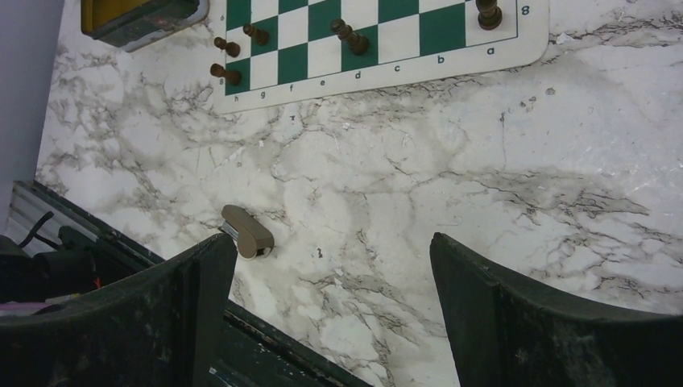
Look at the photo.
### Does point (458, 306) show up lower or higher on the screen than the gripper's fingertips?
In the 2D image, point (458, 306) appears lower than the gripper's fingertips.

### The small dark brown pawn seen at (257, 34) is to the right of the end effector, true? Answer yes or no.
no

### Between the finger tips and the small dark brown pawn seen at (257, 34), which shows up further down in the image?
In the image, the finger tips appear further down.

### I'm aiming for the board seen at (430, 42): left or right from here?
The answer is right.

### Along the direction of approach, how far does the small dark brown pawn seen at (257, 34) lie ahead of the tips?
Around 10.8 inches to go.

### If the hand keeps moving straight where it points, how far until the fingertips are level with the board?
7.9 inches ahead.

